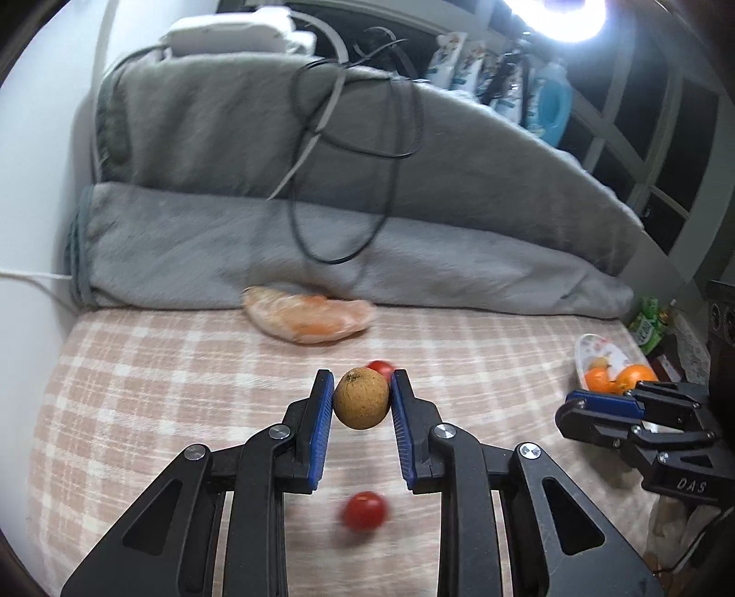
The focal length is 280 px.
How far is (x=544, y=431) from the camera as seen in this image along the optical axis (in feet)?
0.645

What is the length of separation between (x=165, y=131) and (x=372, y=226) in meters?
0.207

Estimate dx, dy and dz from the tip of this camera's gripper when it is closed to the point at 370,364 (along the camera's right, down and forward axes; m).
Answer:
(0.006, 0.005, 0.054)

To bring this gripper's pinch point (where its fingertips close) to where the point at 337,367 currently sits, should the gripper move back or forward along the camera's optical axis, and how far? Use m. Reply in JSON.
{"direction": "forward", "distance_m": 0.073}

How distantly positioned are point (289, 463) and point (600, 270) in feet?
1.865

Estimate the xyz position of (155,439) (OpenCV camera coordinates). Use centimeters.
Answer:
(-12.7, 8.3, 12.5)

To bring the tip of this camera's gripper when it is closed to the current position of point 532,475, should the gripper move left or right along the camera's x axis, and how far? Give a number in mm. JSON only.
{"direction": "right", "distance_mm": 45}

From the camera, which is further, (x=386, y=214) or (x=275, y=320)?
(x=386, y=214)

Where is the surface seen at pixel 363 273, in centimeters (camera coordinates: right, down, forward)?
(0.1, -2.8, 24.3)

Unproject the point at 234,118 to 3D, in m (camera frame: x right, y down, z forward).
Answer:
(-0.103, -0.151, 0.175)

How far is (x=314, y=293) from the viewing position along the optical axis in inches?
9.57

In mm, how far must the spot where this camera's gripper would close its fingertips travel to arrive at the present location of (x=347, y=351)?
87

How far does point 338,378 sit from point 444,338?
0.112 m

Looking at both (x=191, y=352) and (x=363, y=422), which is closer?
(x=363, y=422)

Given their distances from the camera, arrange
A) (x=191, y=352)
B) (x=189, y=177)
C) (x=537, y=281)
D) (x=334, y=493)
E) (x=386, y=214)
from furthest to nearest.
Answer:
(x=537, y=281)
(x=386, y=214)
(x=189, y=177)
(x=191, y=352)
(x=334, y=493)

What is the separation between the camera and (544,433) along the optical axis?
0.195 metres

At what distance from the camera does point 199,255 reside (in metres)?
0.199

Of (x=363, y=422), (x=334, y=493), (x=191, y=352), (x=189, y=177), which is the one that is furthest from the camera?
(x=189, y=177)

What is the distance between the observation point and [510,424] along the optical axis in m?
0.198

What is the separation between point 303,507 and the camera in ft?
0.415

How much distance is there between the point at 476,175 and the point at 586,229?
23.0cm

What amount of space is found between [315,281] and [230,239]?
0.261 ft

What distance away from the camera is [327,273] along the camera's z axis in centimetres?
23.2

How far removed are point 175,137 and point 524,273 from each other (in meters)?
0.391

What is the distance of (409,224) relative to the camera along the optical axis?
253 mm

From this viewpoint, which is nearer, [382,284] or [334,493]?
[334,493]

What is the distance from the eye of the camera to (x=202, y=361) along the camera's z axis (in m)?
0.175
